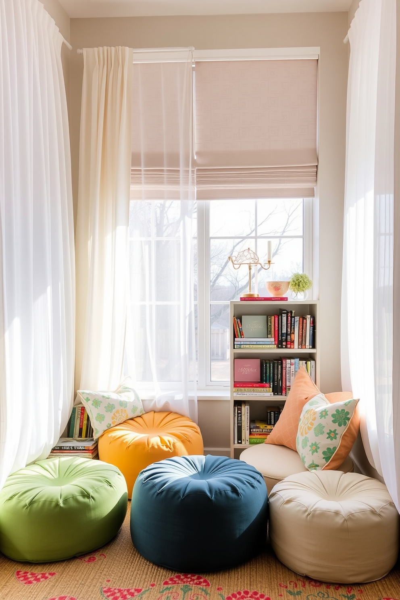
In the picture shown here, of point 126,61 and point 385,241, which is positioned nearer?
point 385,241

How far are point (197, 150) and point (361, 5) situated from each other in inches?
47.9

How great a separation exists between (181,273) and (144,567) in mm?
1660

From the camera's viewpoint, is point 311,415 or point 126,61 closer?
point 311,415

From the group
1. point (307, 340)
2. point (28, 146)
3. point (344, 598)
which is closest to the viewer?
point (344, 598)

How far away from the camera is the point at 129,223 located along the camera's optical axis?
120 inches

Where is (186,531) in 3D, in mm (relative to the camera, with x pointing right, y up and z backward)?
(-53, -946, -1875)

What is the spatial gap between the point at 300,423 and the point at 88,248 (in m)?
1.70

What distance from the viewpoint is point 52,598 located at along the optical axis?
70.3 inches

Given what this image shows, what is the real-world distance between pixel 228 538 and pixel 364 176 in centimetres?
185

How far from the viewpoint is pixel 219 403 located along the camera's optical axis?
3.09m

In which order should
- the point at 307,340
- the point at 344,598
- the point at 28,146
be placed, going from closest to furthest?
1. the point at 344,598
2. the point at 28,146
3. the point at 307,340

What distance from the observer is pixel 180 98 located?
299 cm

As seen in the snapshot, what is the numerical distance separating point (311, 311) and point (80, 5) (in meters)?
2.45

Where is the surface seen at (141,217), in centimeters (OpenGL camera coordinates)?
(-38, 54, -303)

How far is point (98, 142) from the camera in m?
2.94

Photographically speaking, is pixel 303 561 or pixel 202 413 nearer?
pixel 303 561

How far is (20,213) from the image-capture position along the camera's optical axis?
225 cm

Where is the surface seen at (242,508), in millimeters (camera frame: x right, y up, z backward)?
(178, -872, -1919)

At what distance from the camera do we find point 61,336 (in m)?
2.69

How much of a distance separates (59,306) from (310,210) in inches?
70.2

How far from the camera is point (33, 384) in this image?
7.82 ft

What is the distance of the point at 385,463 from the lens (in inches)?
77.4
